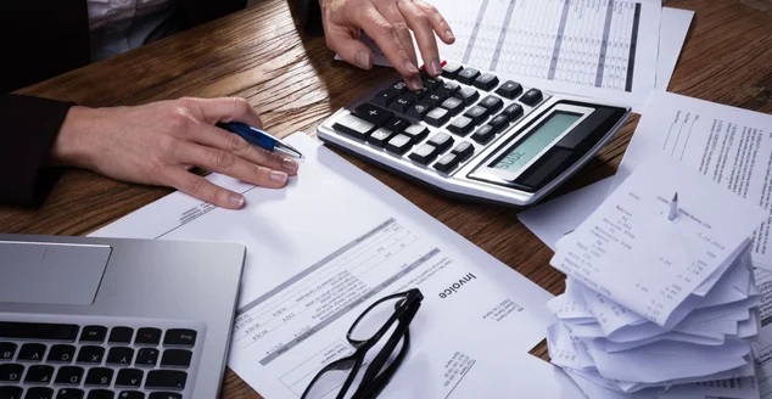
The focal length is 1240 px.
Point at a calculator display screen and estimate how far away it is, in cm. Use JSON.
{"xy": [537, 141], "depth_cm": 78.3}
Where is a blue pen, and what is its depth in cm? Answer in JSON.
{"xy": [259, 138], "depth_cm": 81.5}
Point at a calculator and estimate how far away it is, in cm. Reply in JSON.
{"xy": [474, 134], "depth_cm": 79.2}
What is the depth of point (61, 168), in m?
0.81
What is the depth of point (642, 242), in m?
0.65
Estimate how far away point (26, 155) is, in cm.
78.7
